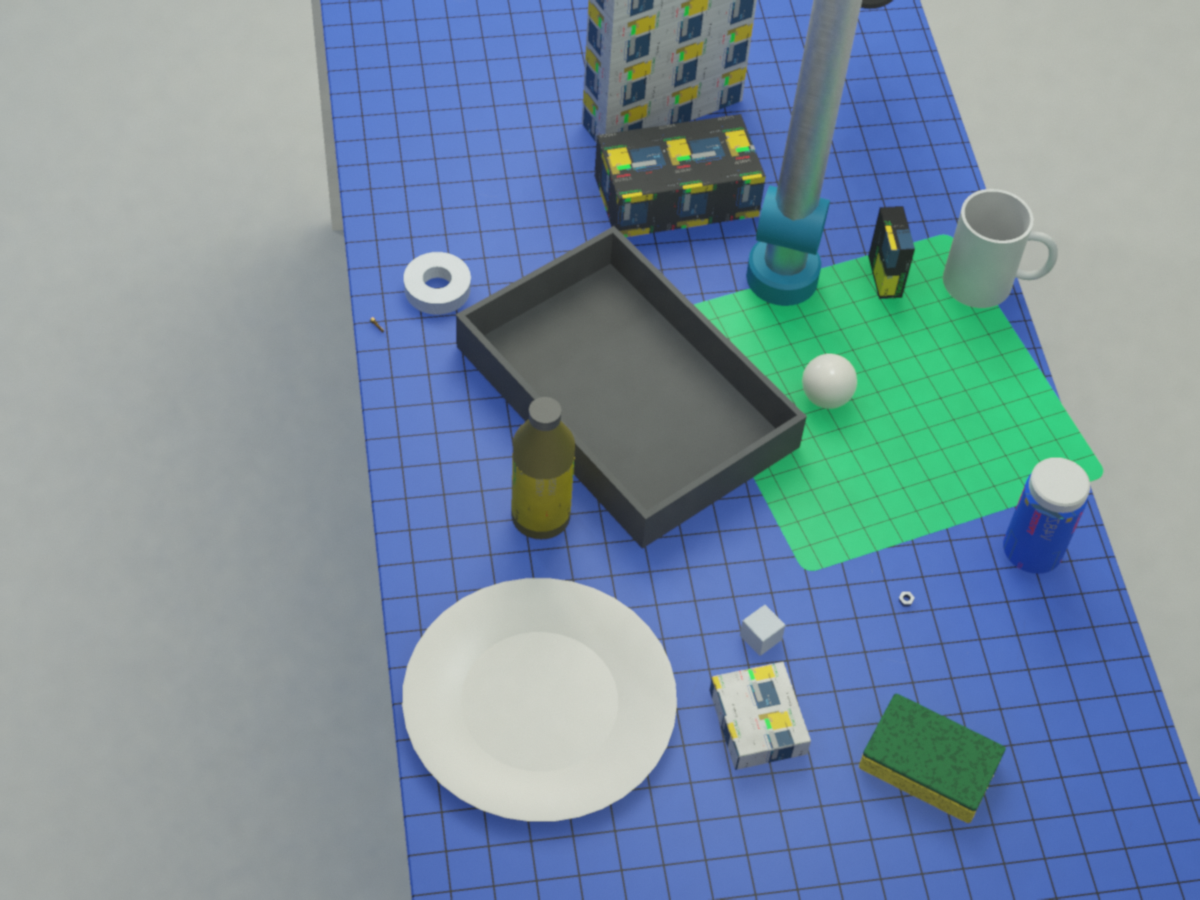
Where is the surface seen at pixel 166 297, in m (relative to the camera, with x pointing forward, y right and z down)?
(3.134, -0.680, -0.239)

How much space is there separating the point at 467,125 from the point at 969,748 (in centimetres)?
94.2

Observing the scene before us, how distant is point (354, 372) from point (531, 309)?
96.6cm

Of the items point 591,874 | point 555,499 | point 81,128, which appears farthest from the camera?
point 81,128

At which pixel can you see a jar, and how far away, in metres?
(1046, 515), 1.903 metres

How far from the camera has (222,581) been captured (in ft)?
9.317

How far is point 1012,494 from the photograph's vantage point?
6.702 feet

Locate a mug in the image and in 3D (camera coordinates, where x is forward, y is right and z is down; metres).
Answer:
(992, 249), at (2.107, 0.414, -0.211)

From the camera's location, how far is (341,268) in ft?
10.448

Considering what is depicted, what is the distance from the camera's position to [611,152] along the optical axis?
2.202 metres

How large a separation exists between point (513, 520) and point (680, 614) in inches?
7.59

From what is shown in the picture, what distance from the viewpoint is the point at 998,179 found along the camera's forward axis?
3.365 meters

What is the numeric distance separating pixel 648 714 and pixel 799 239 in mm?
545

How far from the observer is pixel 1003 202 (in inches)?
84.65

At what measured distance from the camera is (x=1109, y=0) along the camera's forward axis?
143.21 inches

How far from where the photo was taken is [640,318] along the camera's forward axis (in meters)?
2.150

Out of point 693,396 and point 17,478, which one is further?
point 17,478

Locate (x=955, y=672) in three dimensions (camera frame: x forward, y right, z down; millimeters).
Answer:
(1920, 342, 214)

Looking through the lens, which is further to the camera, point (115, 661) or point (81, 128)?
point (81, 128)
